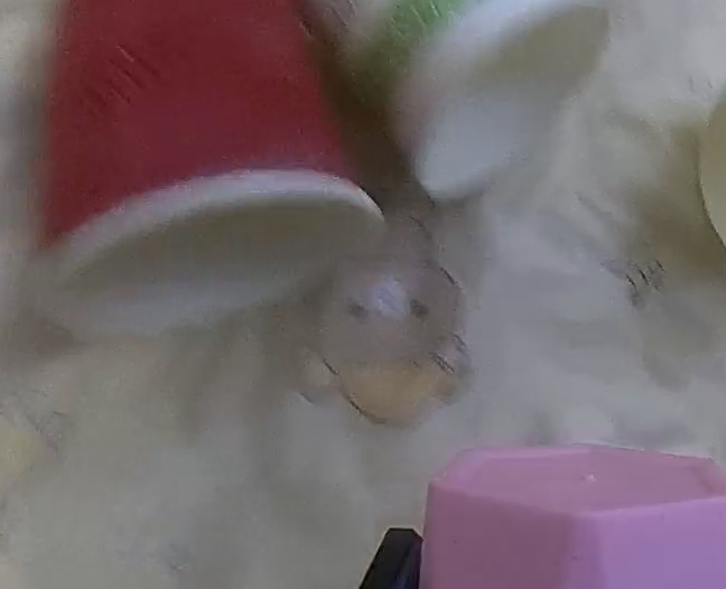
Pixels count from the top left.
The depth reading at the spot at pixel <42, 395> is 19.2 cm.
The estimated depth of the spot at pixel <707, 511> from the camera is 8.4 cm.
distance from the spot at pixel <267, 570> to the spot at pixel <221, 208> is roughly 10.1 cm
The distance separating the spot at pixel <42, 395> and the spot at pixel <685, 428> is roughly 20.3 cm.
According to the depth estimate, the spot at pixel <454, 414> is 19.9 cm from the camera.
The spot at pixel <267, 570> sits 17.9 cm from the camera.
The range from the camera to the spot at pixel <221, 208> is 13.4 cm.
